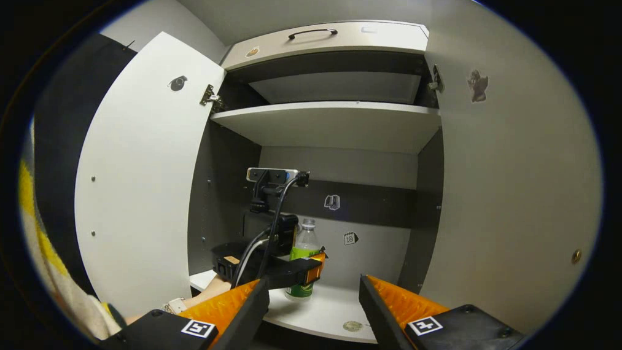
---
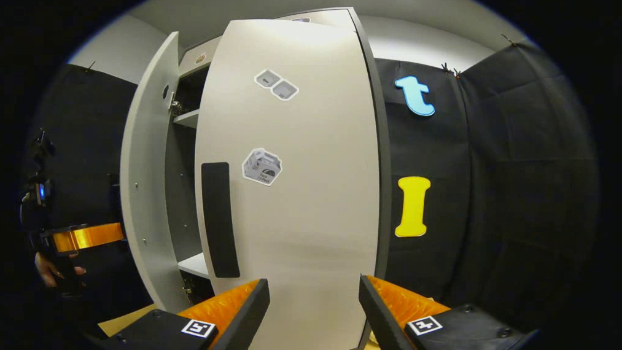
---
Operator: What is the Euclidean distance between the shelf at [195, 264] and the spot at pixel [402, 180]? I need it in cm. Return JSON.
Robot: {"value_cm": 53.4}
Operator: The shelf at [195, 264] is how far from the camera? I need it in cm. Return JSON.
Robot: {"value_cm": 23.4}
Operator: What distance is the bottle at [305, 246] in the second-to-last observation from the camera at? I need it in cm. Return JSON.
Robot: {"value_cm": 19.4}
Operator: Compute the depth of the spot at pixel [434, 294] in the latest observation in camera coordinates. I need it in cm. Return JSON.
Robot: {"value_cm": 49.5}
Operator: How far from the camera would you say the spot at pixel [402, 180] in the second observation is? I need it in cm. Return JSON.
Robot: {"value_cm": 50.7}
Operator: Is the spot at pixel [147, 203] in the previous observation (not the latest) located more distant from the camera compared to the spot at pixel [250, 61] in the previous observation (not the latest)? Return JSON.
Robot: {"value": false}
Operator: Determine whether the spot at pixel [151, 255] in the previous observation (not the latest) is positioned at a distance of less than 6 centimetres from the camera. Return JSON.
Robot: {"value": false}
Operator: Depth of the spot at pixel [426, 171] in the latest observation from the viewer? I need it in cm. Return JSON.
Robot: {"value_cm": 49.8}
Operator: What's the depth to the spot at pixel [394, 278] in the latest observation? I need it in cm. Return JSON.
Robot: {"value_cm": 50.7}
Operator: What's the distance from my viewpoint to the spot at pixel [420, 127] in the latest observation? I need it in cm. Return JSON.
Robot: {"value_cm": 49.6}
